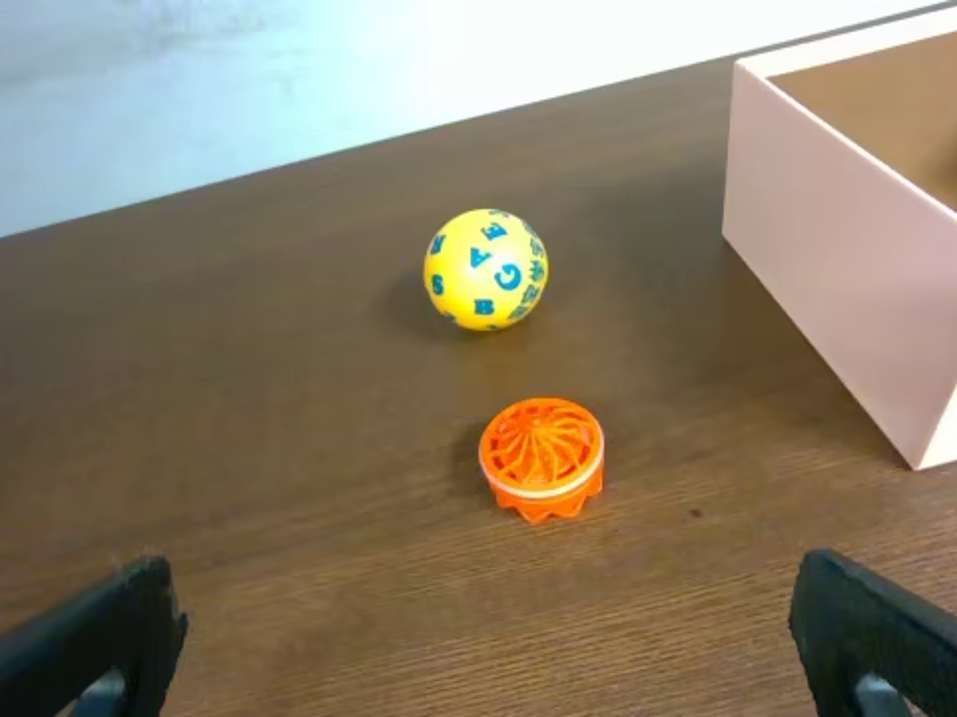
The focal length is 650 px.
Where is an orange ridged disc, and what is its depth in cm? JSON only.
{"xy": [545, 457], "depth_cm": 26.1}
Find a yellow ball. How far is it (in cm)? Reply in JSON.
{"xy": [485, 269], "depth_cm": 31.8}
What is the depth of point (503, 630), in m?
0.239
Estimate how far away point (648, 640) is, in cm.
22.8
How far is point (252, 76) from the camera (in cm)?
54.0
